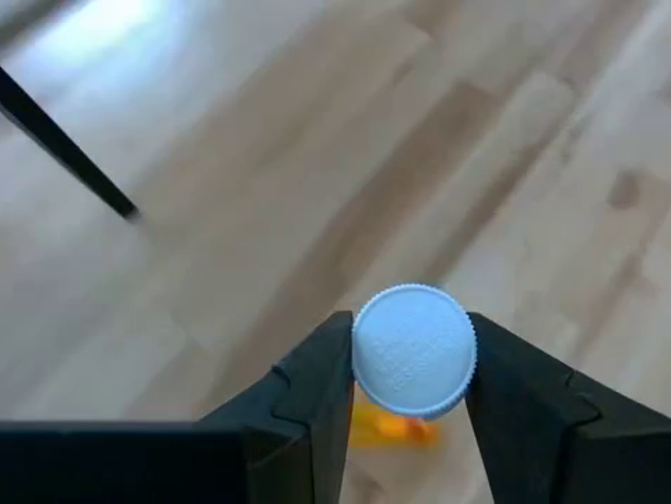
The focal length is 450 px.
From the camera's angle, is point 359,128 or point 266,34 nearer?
point 359,128

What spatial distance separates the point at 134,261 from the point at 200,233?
0.151ft

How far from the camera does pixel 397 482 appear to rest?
25.8 centimetres

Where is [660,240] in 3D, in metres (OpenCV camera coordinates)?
(0.230, -0.009, 0.300)

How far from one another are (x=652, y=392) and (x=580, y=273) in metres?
0.085

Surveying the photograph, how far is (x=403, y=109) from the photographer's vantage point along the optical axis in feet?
1.140

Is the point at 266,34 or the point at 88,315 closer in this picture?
the point at 88,315

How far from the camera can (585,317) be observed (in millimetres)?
284

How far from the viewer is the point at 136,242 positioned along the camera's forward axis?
1.043 ft

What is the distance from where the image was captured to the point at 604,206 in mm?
312

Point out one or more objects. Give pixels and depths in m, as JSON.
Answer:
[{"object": "white cap", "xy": [411, 349], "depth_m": 0.089}]

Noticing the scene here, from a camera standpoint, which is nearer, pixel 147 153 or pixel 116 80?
pixel 147 153

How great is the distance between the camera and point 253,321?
0.970 ft

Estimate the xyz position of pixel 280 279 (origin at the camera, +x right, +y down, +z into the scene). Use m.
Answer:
(-0.036, 0.018, 0.304)

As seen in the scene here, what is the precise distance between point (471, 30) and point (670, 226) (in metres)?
0.221

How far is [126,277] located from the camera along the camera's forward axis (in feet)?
1.016

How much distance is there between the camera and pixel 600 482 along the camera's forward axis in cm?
5.1

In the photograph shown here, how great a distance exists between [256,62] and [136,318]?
21.6cm
